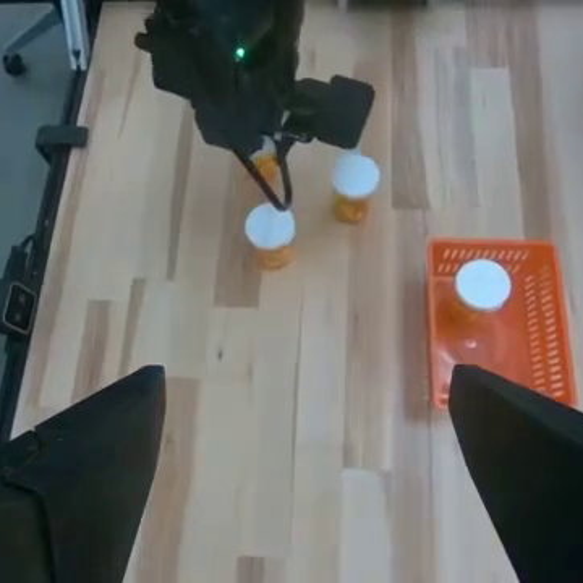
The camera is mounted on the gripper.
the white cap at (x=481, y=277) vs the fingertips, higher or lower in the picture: higher
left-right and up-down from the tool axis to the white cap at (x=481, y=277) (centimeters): 17.8 to the right, 8.8 down
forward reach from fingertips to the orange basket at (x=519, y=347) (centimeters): 34.4
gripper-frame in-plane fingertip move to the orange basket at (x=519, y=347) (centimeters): 23.1 to the right, 16.2 down
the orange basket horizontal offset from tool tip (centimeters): 23.1 to the right
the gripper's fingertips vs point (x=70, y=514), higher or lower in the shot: higher
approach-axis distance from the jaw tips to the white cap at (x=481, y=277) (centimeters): 32.6
